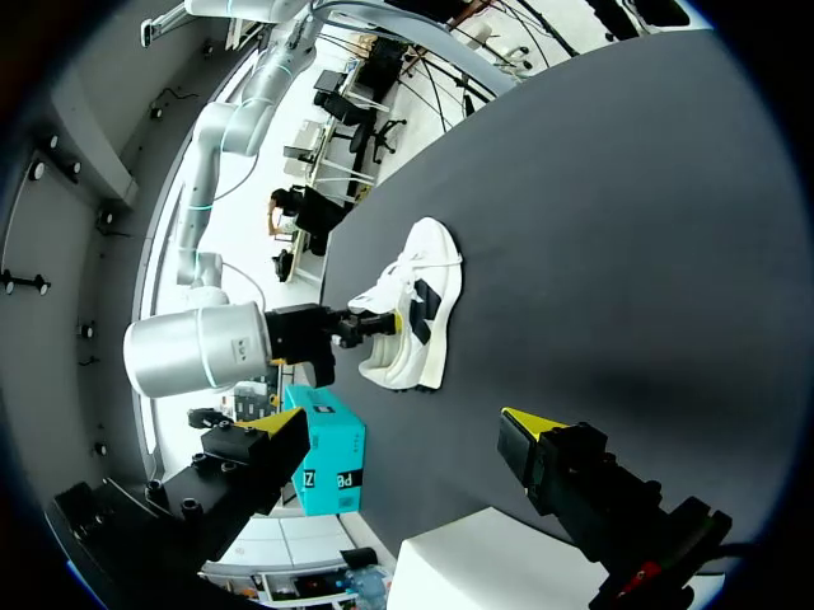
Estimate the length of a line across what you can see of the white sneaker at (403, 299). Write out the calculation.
Actual size ~ 27.4 cm
Endpoints: (385, 386), (421, 220)
Size in pixels = sqrt((421 - 385)**2 + (386 - 220)**2) = 170 px
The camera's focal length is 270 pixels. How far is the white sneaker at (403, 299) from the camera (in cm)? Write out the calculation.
Distance from the camera = focal length * actual size / size in pixels = 270 * 27.4 / 170 = 43.5 cm
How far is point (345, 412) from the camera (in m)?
0.696
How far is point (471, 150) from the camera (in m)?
0.425
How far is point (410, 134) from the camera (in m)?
2.438
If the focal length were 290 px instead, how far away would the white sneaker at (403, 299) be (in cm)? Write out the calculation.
Distance from the camera = focal length * actual size / size in pixels = 290 * 27.4 / 170 = 46.7 cm
